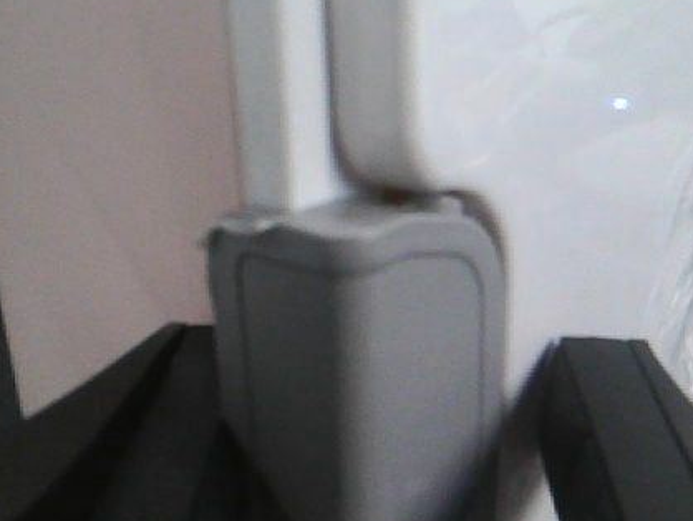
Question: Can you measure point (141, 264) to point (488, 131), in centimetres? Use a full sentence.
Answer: Measured point to point, point (141, 264) and point (488, 131) are 5.6 cm apart.

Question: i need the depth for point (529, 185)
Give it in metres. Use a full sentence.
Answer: From the lens, point (529, 185) is about 0.105 m away.

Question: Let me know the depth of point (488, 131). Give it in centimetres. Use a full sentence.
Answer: Point (488, 131) sits 9.4 cm from the camera.

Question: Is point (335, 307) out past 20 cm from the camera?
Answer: No.

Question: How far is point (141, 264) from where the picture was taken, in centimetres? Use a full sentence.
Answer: Point (141, 264) is at a depth of 12.2 cm.

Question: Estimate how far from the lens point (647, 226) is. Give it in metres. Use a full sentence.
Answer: The estimated depth of point (647, 226) from the camera is 0.146 m.

